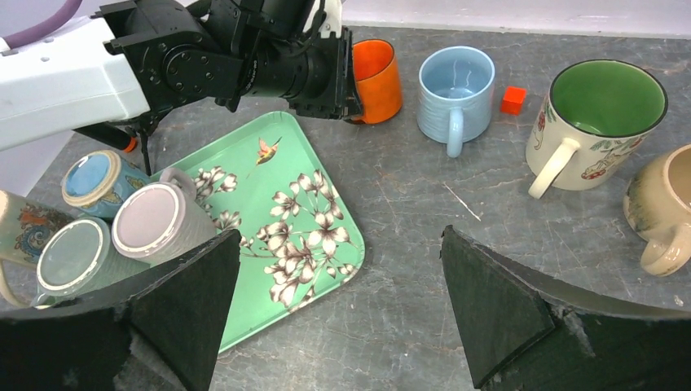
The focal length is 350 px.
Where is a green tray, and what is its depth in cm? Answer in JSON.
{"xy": [303, 243], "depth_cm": 46.3}
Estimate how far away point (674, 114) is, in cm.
43.7
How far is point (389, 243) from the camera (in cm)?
44.2
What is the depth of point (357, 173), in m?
0.499
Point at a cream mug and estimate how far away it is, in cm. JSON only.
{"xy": [658, 191], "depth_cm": 32.2}
